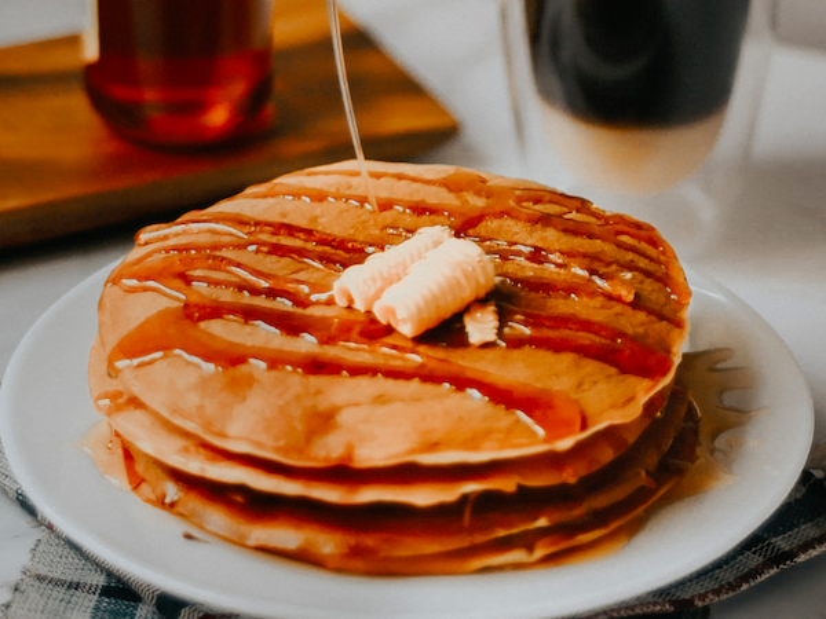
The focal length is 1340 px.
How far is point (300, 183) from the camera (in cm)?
40.1
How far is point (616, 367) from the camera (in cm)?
33.0
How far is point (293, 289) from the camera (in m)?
0.352
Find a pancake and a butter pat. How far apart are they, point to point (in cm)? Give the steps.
Pancake: at (383, 394), depth ≈ 32.1 cm
Butter pat: at (384, 268), depth ≈ 34.0 cm
Difference across the image ≈ 3.1 cm
Depth difference = 34.0 − 32.1 = 1.9 cm
Straight-line distance = √(difference across the image² + depth difference²) = √(3.1² + 1.9²) = 3.6 cm
